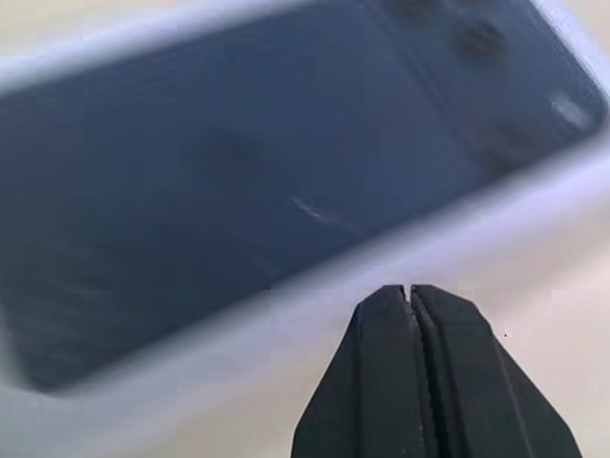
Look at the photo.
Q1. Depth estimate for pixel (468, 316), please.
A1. 0.078 metres

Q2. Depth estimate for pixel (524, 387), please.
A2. 0.067 metres

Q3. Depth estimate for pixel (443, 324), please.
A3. 0.076 metres

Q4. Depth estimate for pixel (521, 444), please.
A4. 0.058 metres

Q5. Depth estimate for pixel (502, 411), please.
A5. 0.062 metres

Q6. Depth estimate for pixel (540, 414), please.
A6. 0.064 metres

